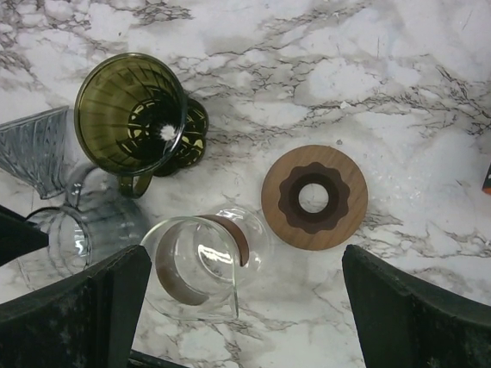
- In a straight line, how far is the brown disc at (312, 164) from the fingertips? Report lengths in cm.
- 19.0 cm
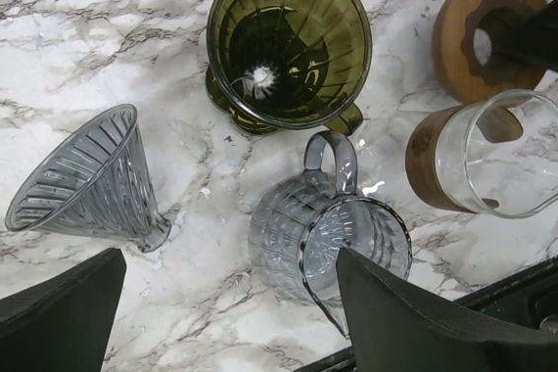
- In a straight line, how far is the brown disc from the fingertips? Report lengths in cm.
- 29.5 cm
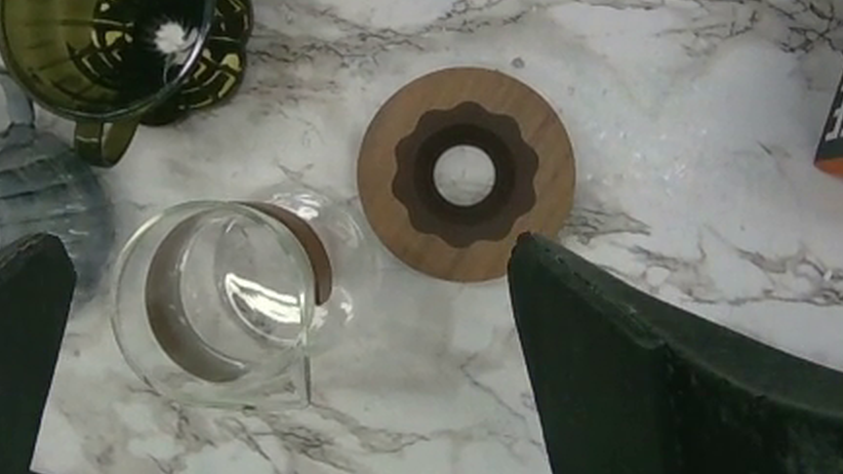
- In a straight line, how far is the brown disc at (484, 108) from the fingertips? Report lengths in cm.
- 22.6 cm
